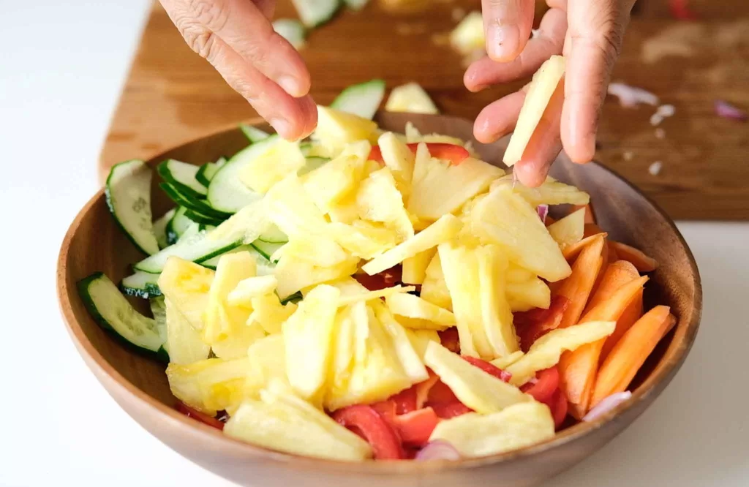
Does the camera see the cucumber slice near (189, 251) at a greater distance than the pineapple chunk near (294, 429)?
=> yes
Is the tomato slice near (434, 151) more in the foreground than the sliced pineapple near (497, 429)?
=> no
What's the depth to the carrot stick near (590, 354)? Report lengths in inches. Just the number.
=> 19.8
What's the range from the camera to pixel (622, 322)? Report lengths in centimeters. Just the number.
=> 52.7
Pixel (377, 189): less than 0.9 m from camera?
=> yes
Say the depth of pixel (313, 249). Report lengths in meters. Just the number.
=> 0.529
